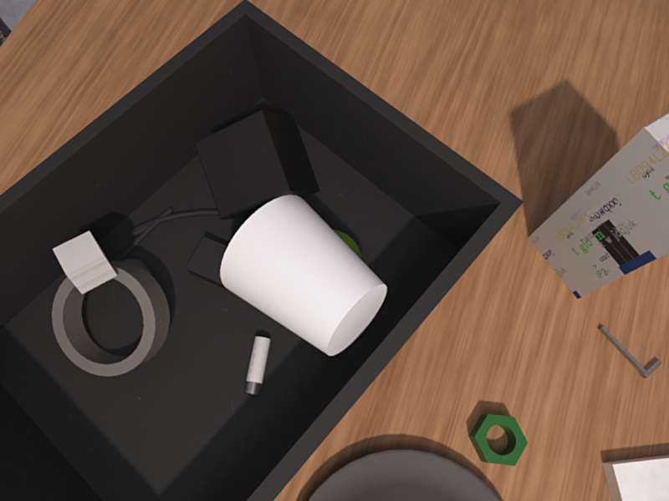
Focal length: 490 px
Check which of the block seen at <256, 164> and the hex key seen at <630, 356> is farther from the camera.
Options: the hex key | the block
the hex key
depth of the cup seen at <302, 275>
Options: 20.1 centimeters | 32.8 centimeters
32.8 centimeters
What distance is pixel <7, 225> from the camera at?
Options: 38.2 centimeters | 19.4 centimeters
38.2 centimeters
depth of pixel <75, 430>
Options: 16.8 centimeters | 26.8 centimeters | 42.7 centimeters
42.7 centimeters
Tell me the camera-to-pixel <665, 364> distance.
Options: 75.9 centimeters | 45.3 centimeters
45.3 centimeters
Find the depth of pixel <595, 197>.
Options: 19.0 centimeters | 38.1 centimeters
38.1 centimeters
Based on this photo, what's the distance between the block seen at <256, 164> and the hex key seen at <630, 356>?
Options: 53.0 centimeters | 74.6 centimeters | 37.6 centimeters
37.6 centimeters
